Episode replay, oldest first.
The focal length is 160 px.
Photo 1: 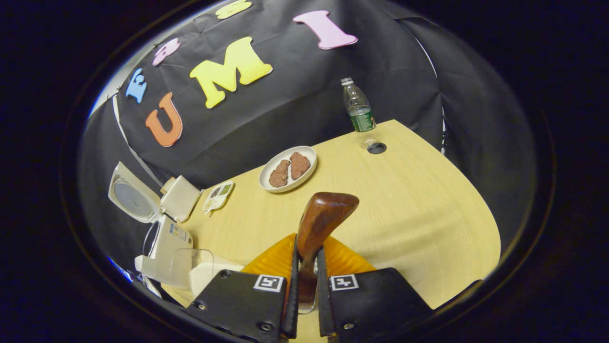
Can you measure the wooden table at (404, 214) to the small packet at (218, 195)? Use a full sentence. The straight-line distance between the wooden table at (404, 214) and the small packet at (218, 195) is 613 millimetres.
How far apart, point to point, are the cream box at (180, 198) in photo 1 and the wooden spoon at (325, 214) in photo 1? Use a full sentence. The cream box at (180, 198) in photo 1 and the wooden spoon at (325, 214) in photo 1 sit about 757 millimetres from each other.
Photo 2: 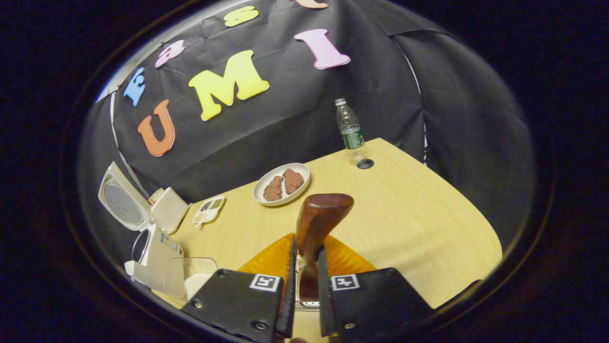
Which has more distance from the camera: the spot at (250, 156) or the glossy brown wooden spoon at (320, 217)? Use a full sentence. Depth comparison of the glossy brown wooden spoon at (320, 217) and the spot at (250, 156): the farther is the spot at (250, 156).
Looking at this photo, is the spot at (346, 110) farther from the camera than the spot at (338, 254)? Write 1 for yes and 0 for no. 1
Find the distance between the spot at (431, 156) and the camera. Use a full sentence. The z-distance from the camera to the spot at (431, 156) is 672 millimetres.
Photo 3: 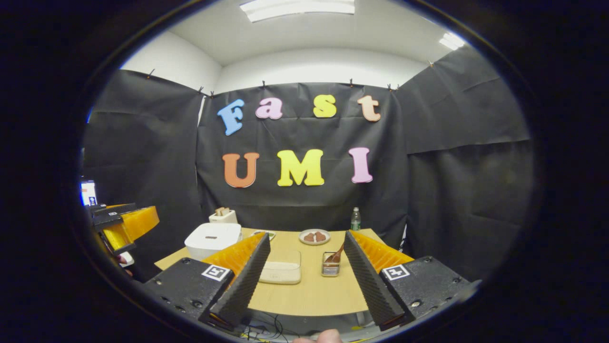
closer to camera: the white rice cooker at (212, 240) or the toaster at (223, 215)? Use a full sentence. From the camera's viewpoint, the closer of the white rice cooker at (212, 240) and the toaster at (223, 215) is the white rice cooker.
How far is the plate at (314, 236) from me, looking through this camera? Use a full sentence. The camera sees the plate at (314, 236) at a depth of 883 millimetres.
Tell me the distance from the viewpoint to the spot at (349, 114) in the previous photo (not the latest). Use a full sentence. The spot at (349, 114) in the previous photo (not the latest) sits 373 millimetres from the camera.
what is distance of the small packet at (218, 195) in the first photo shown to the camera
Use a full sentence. From where the picture was taken, the small packet at (218, 195) in the first photo shown is about 542 millimetres away.
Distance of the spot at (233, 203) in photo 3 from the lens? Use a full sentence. Measured from the camera, the spot at (233, 203) in photo 3 is 1102 millimetres away.
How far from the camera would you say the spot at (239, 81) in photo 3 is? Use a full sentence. The estimated depth of the spot at (239, 81) in photo 3 from the camera is 1339 millimetres.
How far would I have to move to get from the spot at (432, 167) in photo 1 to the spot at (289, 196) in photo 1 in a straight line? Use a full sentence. The distance from the spot at (432, 167) in photo 1 to the spot at (289, 196) in photo 1 is 342 millimetres.
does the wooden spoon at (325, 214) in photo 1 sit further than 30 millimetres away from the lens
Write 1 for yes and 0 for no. 1
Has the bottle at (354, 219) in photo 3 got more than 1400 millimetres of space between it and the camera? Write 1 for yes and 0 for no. 0
